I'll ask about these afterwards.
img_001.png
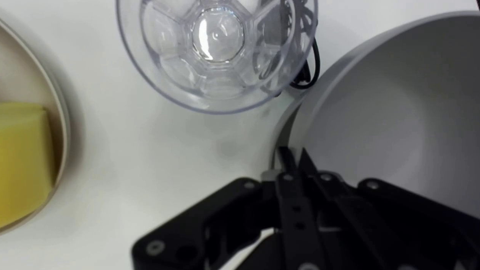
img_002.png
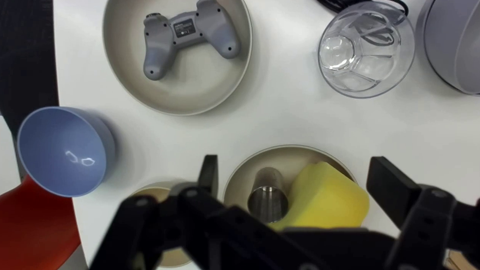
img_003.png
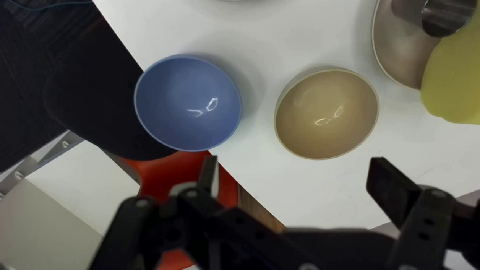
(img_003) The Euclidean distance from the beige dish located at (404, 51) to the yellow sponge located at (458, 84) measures 115 mm.
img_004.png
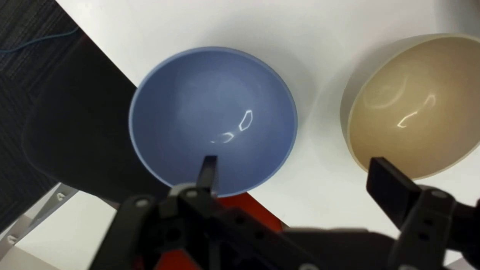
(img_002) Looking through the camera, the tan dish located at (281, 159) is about 469 mm away.
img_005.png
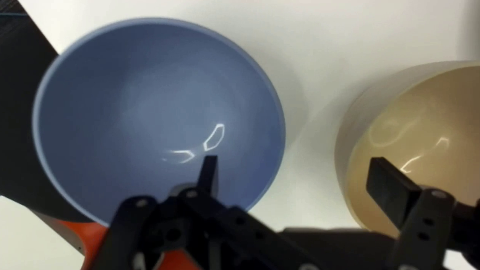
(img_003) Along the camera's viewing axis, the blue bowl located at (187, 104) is 459 mm out.
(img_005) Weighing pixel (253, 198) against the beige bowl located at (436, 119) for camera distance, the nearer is pixel (253, 198).
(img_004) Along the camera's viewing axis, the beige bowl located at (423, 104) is 312 mm out.
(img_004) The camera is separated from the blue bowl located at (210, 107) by 314 mm.
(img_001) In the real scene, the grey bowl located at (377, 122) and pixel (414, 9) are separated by 143 mm, point to point.
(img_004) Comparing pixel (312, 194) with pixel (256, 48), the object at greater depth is pixel (312, 194).
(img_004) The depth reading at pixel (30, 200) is 1238 mm.
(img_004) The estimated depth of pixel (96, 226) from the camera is 820 mm.
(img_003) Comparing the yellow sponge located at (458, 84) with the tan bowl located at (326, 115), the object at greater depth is the tan bowl.
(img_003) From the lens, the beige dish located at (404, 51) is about 421 mm away.
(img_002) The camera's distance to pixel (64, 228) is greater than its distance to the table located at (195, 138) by 199 mm.
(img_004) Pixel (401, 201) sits 128 mm from the camera.
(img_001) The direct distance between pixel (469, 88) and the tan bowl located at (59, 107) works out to 308 mm.
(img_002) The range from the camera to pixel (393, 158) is 456 mm.
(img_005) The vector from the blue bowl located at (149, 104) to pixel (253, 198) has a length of 115 mm.
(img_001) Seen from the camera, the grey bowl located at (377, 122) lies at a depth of 226 mm.
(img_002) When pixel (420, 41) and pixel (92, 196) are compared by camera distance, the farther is pixel (92, 196).
